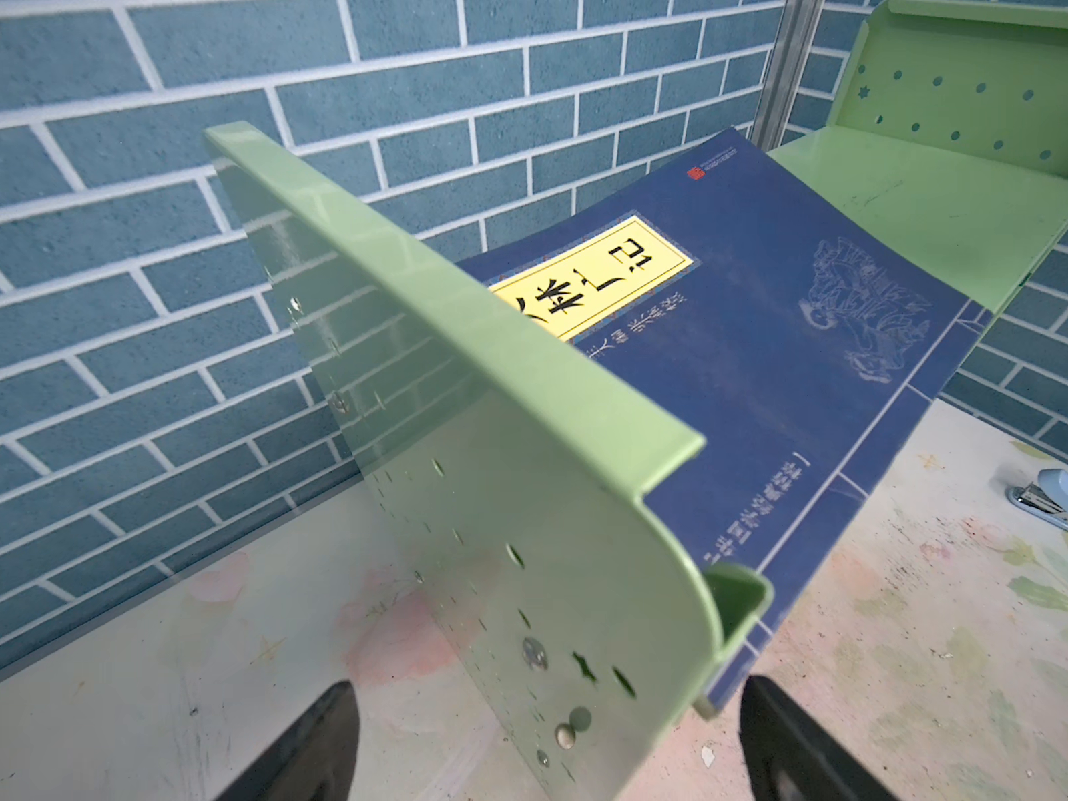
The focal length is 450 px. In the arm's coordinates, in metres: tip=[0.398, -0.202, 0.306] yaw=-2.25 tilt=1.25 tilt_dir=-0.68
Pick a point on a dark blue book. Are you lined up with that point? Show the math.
Dark blue book: pixel (713, 282)
Spot straight below the gripper: below the image
Offset right in the image ≈ 0.059 m
Offset up in the image ≈ 0.110 m
Image right, in the arm's axes = (cos(yaw), sin(yaw)) = (cos(-2.25), sin(-2.25)) = (-0.628, -0.778)
Image up, in the arm's axes = (-sin(yaw), cos(yaw)) = (0.778, -0.628)
Move = offset right × image right + offset up × image up = 0.059 × (-0.628, -0.778) + 0.110 × (0.778, -0.628) = (0.049, -0.115) m
Goal = tip + move = (0.398, -0.202) + (0.049, -0.115) = (0.447, -0.317) m
Length of the move = √(0.049² + (-0.115)²) = 0.125 m
Lined up (within 0.02 m)? 0.125 ≥ 0.02, so no
